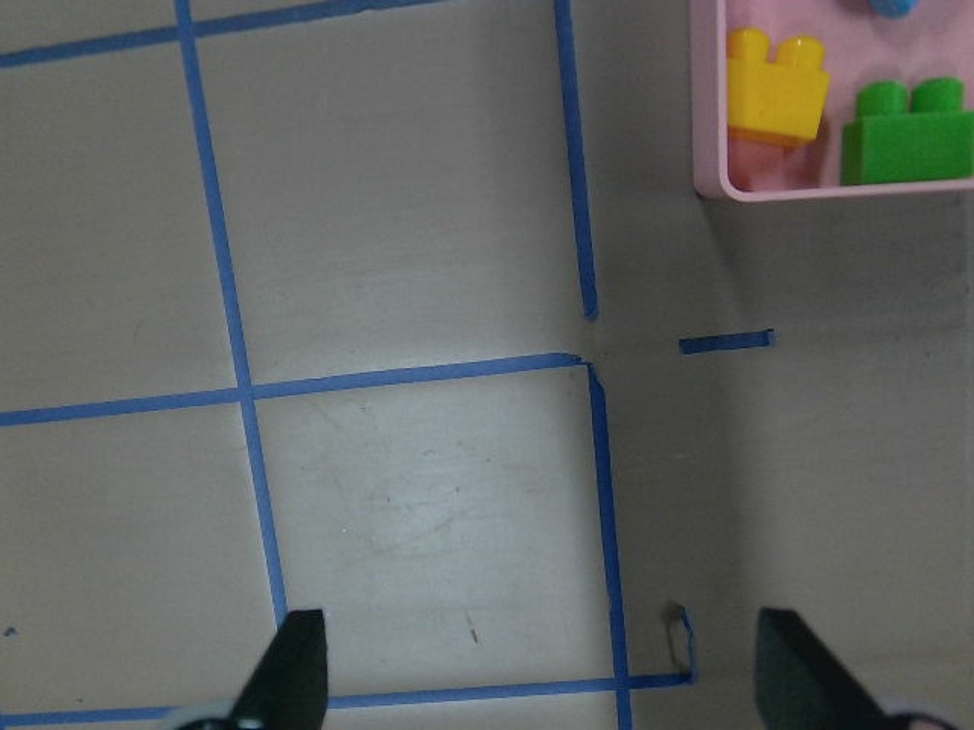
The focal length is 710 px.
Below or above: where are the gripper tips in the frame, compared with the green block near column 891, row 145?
below
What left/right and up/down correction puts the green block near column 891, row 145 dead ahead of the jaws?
right by 0.217 metres / up by 0.157 metres
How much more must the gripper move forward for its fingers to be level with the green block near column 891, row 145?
approximately 0.268 metres
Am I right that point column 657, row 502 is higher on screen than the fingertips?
yes
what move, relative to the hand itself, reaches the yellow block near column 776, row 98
right by 0.151 metres / up by 0.185 metres / forward by 0.272 metres
